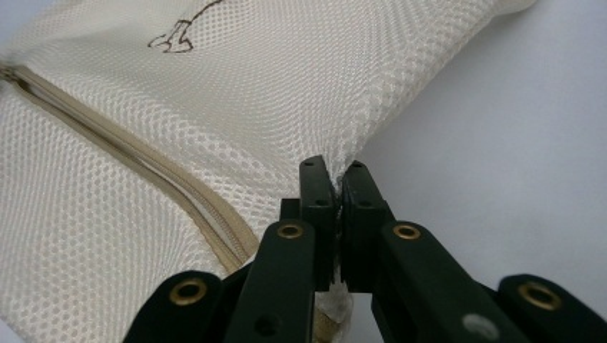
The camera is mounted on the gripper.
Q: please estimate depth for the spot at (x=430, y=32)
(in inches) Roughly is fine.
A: 5 inches
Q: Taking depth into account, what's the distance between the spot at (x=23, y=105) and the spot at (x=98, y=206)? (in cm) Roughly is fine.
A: 11 centimetres
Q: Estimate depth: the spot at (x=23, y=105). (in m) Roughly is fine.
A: 0.21 metres
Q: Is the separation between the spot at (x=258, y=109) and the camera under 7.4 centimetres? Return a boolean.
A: False
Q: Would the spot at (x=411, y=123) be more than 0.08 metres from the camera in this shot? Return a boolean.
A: True
